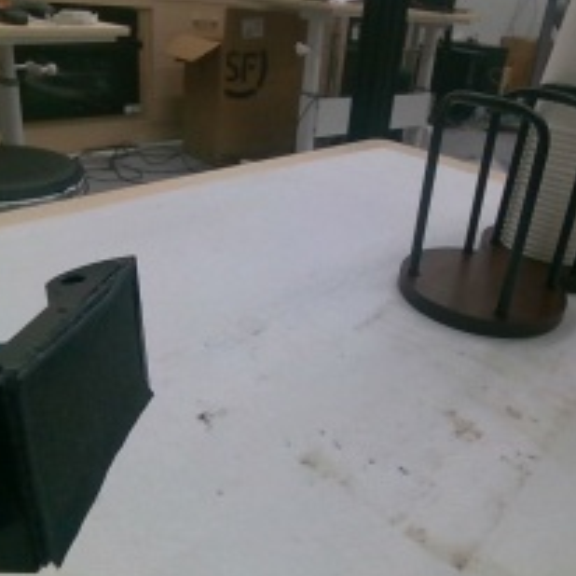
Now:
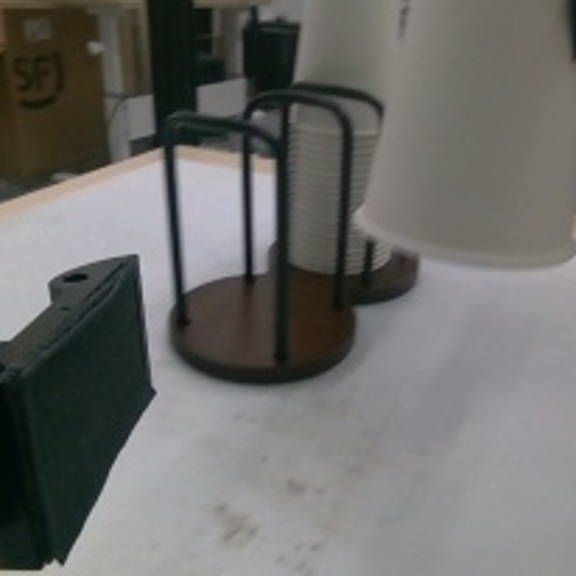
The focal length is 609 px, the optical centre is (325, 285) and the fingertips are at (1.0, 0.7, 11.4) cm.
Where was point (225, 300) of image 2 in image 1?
[447, 264]
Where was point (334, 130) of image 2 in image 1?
out of view
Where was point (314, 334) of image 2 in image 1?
[529, 303]
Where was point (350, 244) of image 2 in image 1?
[573, 235]
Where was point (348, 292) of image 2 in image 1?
[559, 276]
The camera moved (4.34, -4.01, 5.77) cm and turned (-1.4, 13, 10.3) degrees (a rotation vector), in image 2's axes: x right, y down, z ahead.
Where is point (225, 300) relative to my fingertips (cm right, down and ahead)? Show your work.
In image 1: (447, 264)
Lens distortion: small
With the camera's turn undone = (447, 264) rotated by (1.4, -13, -10.3) degrees = (301, 241)
Parallax in x = 301 - 225 = 76 px
Pixels from centre = 301 - 325 = -24 px
Depth = (focal length * move right - pixels from centre * move ahead) / parallax = (609 * 4.34 - (-24) * 5.77) / 76 = (2643.06 - (-138.48)) / 76 = 2781.54 / 76 = 36.6 cm
Right of the camera = (x - centre x) * depth / focal length = (225 - 325) * 36.6 / 609 = -6.0 cm
Down from the camera = (y - centre y) * depth / focal length = (300 - 285) * 36.6 / 609 = 0.9 cm
Offset = (right, down, depth) - fingertips = (-6.0, 0.9, 36.6) - (1.0, 0.7, 11.4) = (-7.0, 0.2, 25.2) cm
Between the fingers? no
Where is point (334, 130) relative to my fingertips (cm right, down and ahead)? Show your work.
In image 1: out of view, so can't triangulate
Estimated depth ~ 35.6 cm
Right of the camera = (x - centre x) * depth / focal length = (334 - 325) * 35.6 / 609 = 0.5 cm
Down from the camera = (y - centre y) * depth / focal length = (130 - 285) * 35.6 / 609 = -9.1 cm
Offset = (right, down, depth) - fingertips = (0.5, -9.1, 35.6) - (1.0, 0.7, 11.4) = (-0.5, -9.8, 24.2) cm
Between the fingers? no
